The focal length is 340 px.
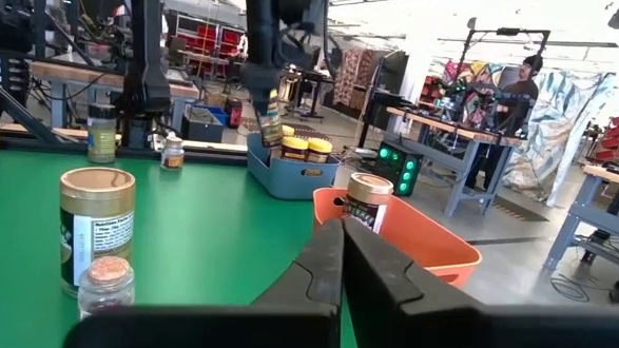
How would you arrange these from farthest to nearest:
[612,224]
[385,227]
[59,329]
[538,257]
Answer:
1. [538,257]
2. [612,224]
3. [385,227]
4. [59,329]

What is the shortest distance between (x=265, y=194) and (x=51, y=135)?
1.445 ft

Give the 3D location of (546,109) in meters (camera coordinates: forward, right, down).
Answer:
(4.387, 3.023, -0.825)

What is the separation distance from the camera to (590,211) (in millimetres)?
2456

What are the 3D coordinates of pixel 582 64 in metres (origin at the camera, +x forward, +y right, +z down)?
(4.326, 3.419, -1.365)

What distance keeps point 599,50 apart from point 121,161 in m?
5.465

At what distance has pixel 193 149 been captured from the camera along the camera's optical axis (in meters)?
0.806

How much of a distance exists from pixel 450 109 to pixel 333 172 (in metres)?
3.222

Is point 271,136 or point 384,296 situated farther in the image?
point 271,136

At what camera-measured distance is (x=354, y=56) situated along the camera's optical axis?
4849 mm

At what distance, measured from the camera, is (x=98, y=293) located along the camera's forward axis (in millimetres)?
259

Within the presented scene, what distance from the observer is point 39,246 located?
377 millimetres

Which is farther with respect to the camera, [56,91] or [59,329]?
[56,91]

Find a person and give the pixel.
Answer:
[520,85]

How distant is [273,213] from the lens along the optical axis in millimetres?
598

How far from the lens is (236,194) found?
64.7cm

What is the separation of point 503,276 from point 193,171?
95.15 inches

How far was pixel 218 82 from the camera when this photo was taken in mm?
4675
